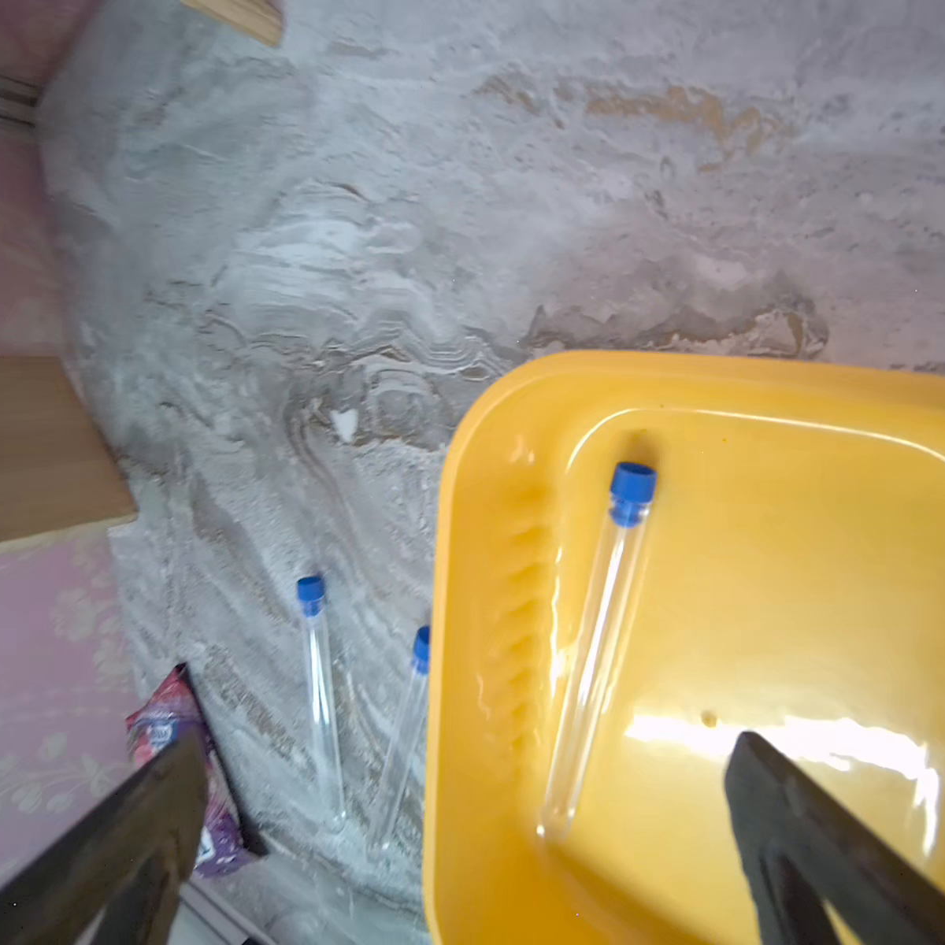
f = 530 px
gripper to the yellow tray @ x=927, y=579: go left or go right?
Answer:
right
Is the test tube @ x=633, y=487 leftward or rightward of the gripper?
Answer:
right
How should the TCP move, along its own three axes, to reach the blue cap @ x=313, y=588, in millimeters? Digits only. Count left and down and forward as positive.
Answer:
(91, 119, 194)
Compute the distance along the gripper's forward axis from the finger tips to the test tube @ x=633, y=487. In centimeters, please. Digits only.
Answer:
10.2
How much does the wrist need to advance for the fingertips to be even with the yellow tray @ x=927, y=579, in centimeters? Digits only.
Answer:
6.0
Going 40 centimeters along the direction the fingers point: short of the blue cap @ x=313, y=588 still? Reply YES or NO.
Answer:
NO
